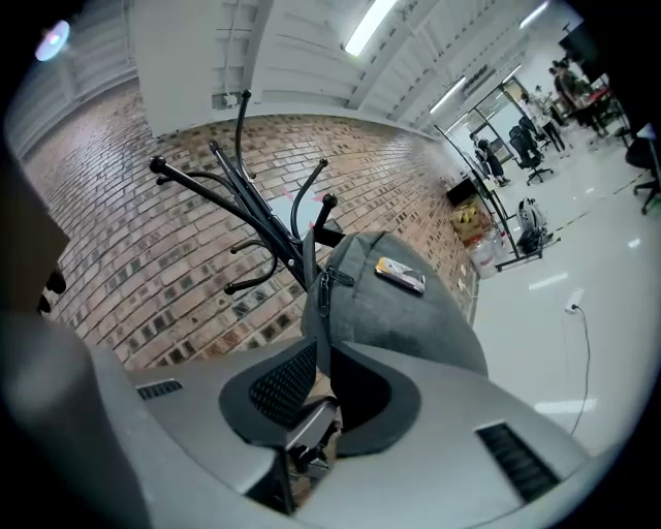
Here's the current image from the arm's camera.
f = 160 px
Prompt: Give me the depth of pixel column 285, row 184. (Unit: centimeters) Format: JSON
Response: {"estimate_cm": 68.9}

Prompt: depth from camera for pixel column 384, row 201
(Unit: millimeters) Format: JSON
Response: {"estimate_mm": 859}

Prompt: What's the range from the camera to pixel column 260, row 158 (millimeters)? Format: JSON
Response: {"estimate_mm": 698}

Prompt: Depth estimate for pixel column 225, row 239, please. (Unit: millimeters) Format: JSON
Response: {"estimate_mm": 531}

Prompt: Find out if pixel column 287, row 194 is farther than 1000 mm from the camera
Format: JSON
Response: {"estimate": false}

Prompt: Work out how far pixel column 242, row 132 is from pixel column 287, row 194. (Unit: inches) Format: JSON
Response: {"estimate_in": 24.3}

